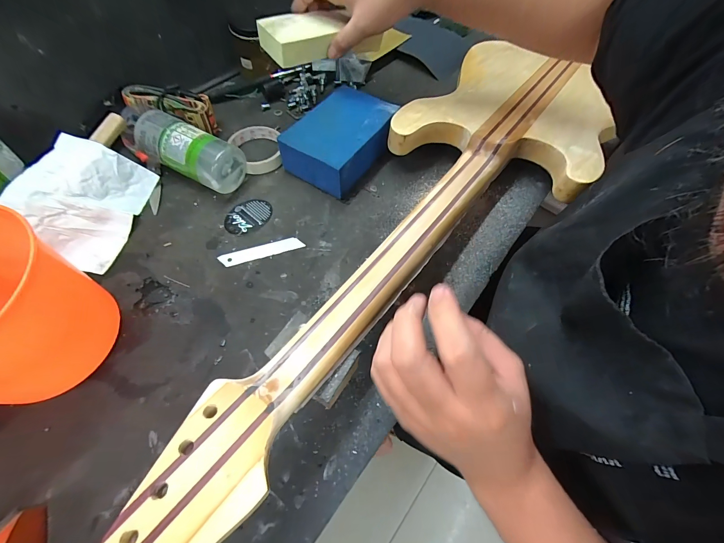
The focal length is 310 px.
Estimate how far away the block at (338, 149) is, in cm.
45.0
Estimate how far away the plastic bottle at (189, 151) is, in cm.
40.7
